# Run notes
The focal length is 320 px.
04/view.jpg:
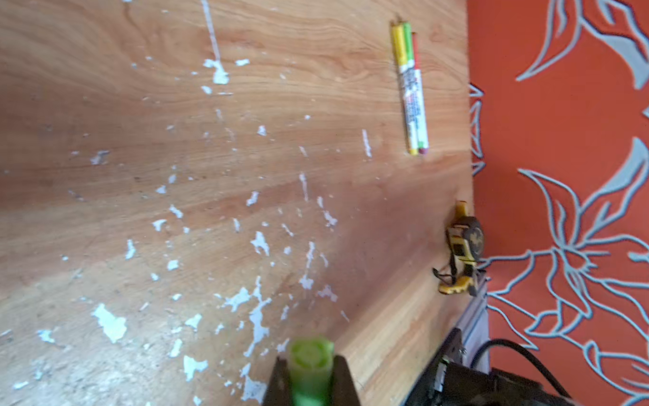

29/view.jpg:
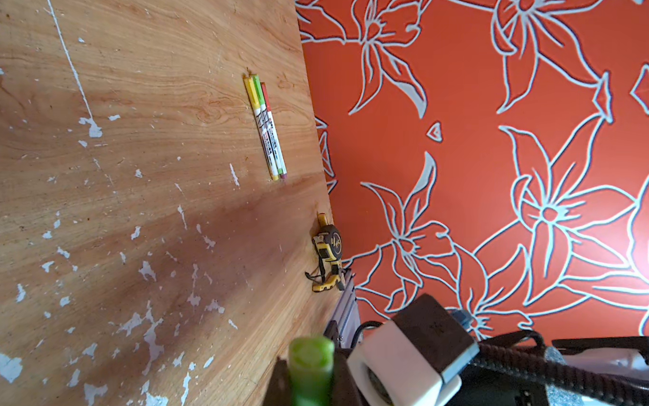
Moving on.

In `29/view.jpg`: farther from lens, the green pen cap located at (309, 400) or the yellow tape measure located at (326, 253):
the yellow tape measure
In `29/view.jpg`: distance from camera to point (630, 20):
620 millimeters
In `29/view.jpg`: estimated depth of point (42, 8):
192 millimeters
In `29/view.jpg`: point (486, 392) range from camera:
206 millimeters
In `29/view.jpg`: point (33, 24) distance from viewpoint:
185 millimeters
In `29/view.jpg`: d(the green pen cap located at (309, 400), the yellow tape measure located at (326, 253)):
536 millimeters
